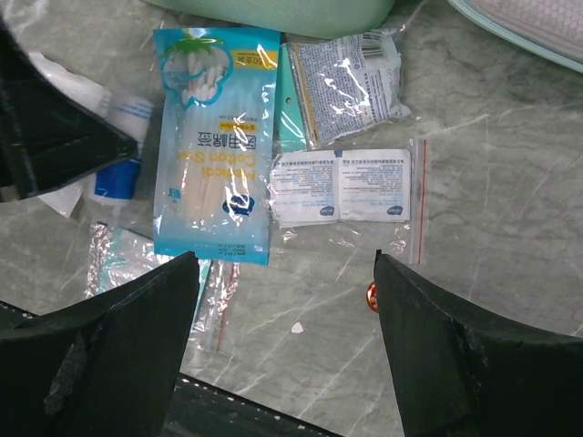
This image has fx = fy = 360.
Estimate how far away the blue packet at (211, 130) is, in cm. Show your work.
True span ≈ 17.0 cm
Edges: (205, 257), (217, 28)
Span in the image = sqrt((217 - 205)^2 + (257 - 28)^2) = 229 px
Depth = focal length * true span / span in the image = 360 * 17.0 / 229 = 26.7 cm
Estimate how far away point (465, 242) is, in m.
0.255
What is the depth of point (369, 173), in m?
0.253
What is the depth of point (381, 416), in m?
0.275
